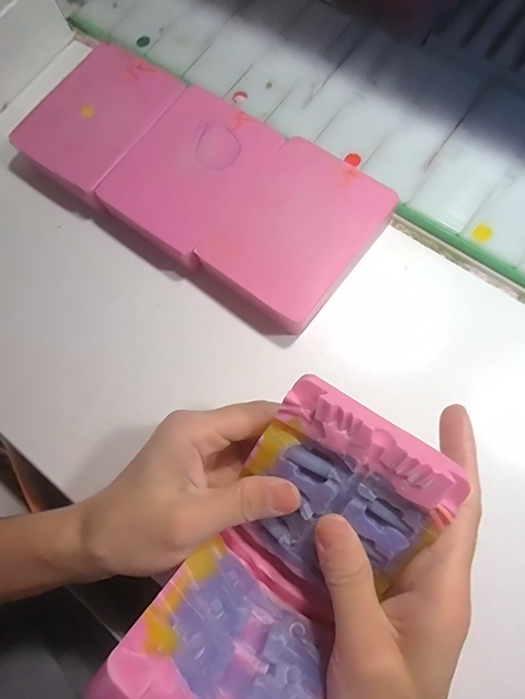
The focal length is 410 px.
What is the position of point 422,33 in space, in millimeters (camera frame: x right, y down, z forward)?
(117, -231, 302)

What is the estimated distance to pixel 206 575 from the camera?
17.8cm

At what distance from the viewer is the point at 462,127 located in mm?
274

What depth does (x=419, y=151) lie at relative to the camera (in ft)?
0.891

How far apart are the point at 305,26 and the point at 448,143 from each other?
0.475 ft

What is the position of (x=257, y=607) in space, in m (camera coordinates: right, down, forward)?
(-0.002, 0.118, 0.189)

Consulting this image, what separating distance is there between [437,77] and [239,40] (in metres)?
0.145

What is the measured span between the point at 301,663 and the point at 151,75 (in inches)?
13.74

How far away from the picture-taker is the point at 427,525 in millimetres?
166

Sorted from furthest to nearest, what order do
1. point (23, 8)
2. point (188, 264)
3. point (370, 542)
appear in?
point (23, 8)
point (188, 264)
point (370, 542)

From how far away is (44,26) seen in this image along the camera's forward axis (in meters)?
0.308

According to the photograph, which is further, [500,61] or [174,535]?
[500,61]

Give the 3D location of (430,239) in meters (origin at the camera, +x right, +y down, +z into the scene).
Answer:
(0.108, -0.071, 0.266)

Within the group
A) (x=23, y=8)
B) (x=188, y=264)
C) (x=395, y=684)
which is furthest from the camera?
(x=23, y=8)

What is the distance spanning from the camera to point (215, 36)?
0.308m

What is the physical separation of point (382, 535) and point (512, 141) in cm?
26.0

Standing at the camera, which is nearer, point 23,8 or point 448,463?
point 448,463

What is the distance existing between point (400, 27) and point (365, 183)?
0.497 feet

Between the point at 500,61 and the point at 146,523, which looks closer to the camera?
the point at 146,523

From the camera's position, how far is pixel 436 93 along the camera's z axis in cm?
28.4

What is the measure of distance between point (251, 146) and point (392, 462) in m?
0.207

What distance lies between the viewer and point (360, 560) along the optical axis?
170mm

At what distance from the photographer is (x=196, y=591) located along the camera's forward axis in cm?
17.2
